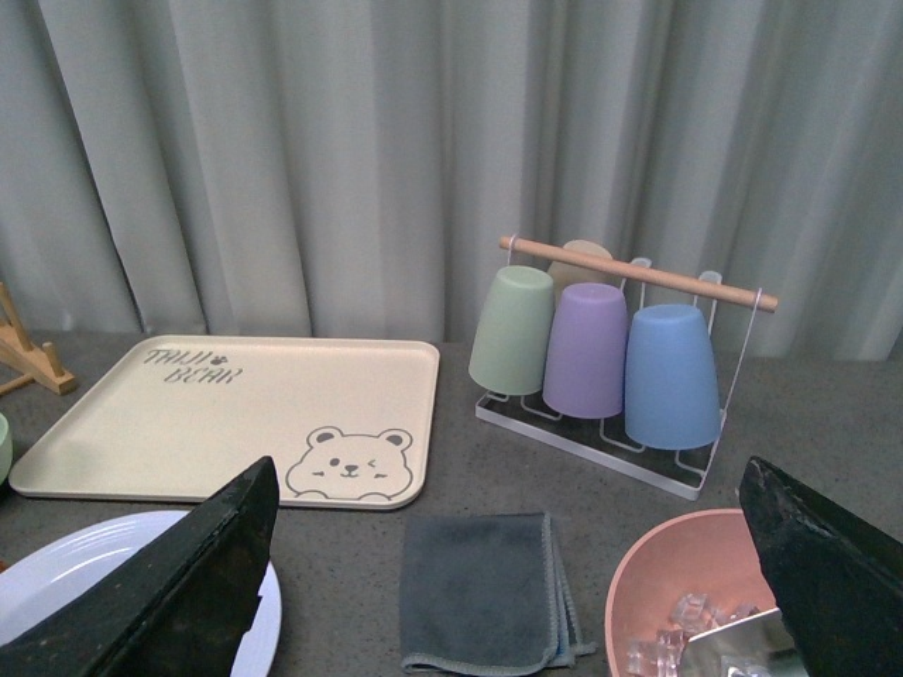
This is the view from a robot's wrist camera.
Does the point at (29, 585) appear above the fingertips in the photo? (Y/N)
N.
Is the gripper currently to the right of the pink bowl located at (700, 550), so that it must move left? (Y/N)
N.
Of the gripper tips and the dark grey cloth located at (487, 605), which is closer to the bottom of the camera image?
The dark grey cloth located at (487, 605).
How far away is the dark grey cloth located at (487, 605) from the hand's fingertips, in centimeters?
~34.1 centimeters.
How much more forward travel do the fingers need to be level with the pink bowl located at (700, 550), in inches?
~6.9 inches.
